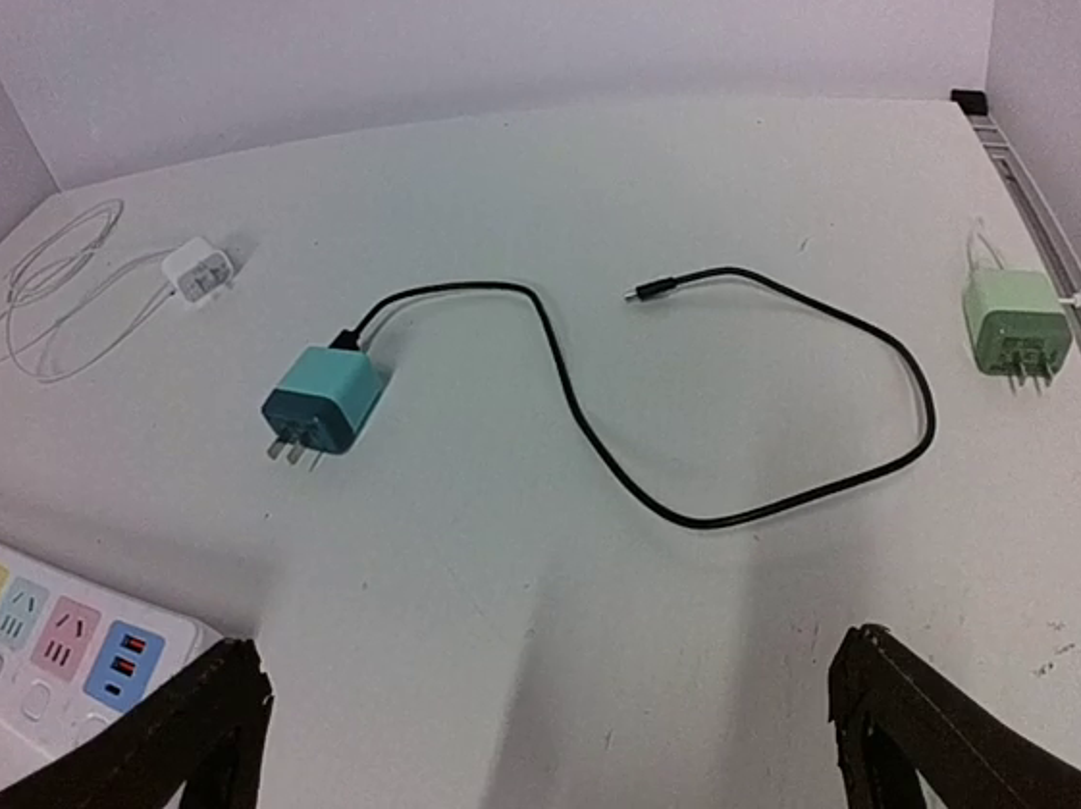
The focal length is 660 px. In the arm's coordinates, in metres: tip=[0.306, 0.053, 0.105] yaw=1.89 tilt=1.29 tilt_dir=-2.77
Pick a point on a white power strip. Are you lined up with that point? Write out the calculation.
White power strip: pixel (56, 653)
Going straight down, the gripper lands at: (622, 791)
Offset right in the image ≈ -0.220 m
Offset up in the image ≈ 0.032 m
Image right, in the arm's axes = (cos(yaw), sin(yaw)) = (cos(1.89), sin(1.89)) = (-0.314, 0.949)
Image up, in the arm's axes = (-sin(yaw), cos(yaw)) = (-0.949, -0.314)
Move = offset right × image right + offset up × image up = -0.220 × (-0.314, 0.949) + 0.032 × (-0.949, -0.314) = (0.039, -0.219) m
Target = tip + move = (0.306, 0.053) + (0.039, -0.219) = (0.345, -0.166) m
Distance to move = √(0.039² + (-0.219)²) = 0.222 m
Lined up (within 0.02 m)? 0.222 ≥ 0.02, so no
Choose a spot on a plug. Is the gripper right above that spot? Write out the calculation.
Plug: pixel (318, 409)
Going straight down, the gripper lands at: (622, 791)
Offset right in the image ≈ -0.119 m
Offset up in the image ≈ 0.157 m
Image right, in the arm's axes = (cos(yaw), sin(yaw)) = (cos(1.89), sin(1.89)) = (-0.314, 0.949)
Image up, in the arm's axes = (-sin(yaw), cos(yaw)) = (-0.949, -0.314)
Move = offset right × image right + offset up × image up = -0.119 × (-0.314, 0.949) + 0.157 × (-0.949, -0.314) = (-0.112, -0.162) m
Target = tip + move = (0.306, 0.053) + (-0.112, -0.162) = (0.194, -0.109) m
Distance to move = √((-0.112)² + (-0.162)²) = 0.197 m
Lined up (within 0.02 m)? 0.197 ≥ 0.02, so no
